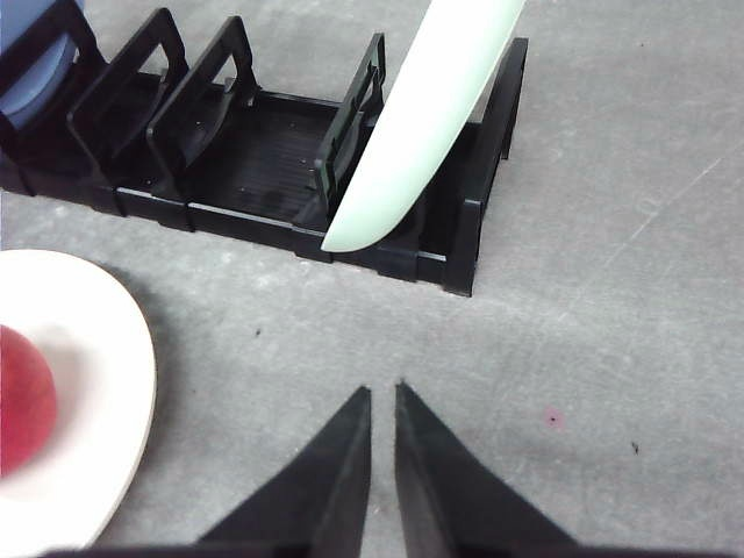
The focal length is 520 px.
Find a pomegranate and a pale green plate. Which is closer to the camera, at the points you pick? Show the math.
Pomegranate: at (23, 399), depth ≈ 23.4 cm
Pale green plate: at (423, 116), depth ≈ 17.0 cm
Compare the depths: 17.0 < 23.4
Answer: pale green plate
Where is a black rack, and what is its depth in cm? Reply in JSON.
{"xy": [267, 164], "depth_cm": 34.8}
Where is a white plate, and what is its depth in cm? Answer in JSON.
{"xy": [100, 371], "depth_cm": 28.3}
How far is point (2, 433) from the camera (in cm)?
22.3
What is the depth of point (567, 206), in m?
0.32
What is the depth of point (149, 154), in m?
0.35
